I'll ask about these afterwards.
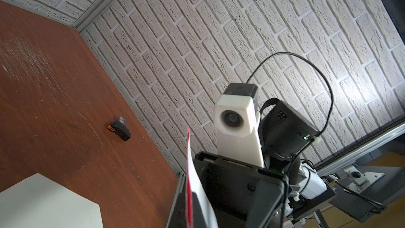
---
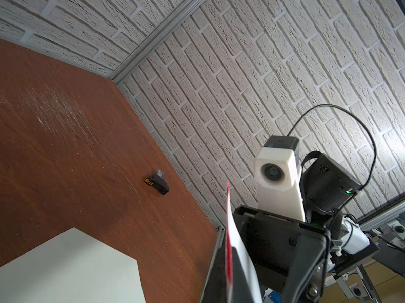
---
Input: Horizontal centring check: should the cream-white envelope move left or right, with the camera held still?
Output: Right.
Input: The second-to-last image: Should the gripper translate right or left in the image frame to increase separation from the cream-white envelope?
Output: Right.
